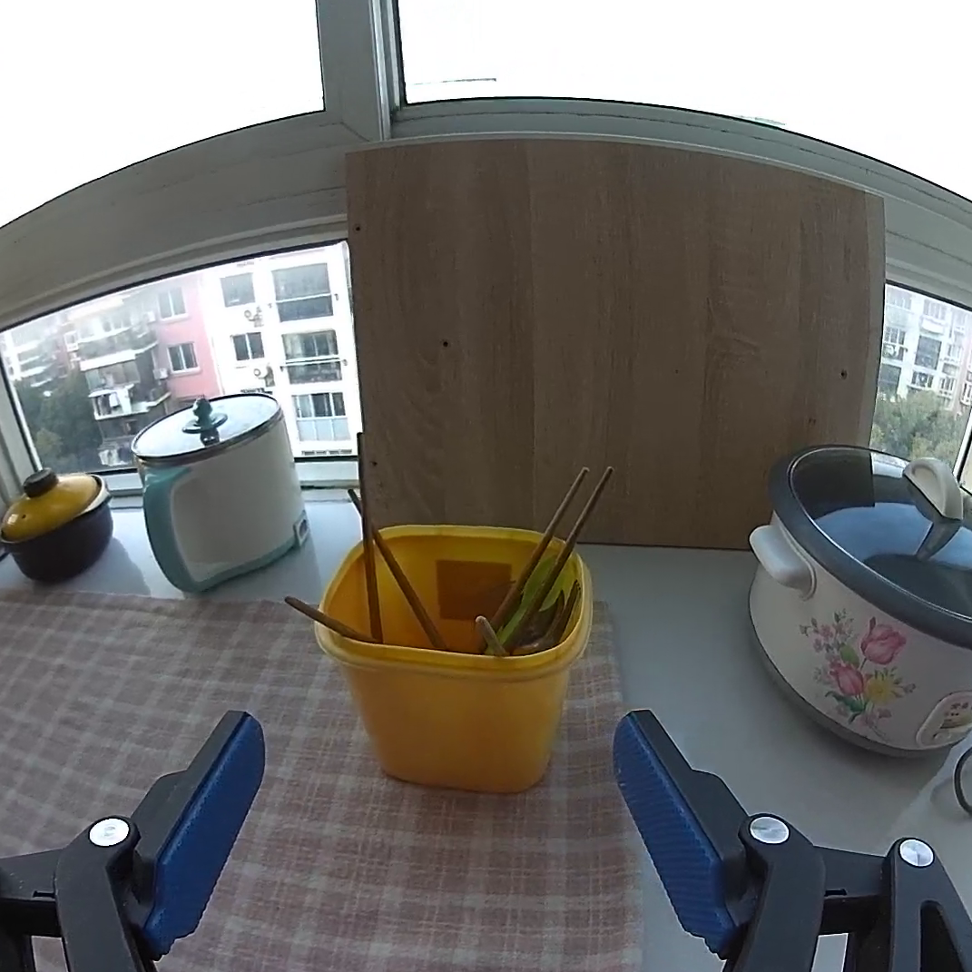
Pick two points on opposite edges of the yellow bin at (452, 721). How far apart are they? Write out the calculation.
True size ≈ 16.9 cm
Opposite edges: (435, 785), (464, 526)
Apparent size = √((464 − 435)² + (785 − 526)²) = 261 px
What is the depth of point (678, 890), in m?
0.079
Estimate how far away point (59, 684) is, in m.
0.444
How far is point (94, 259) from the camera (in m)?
0.514
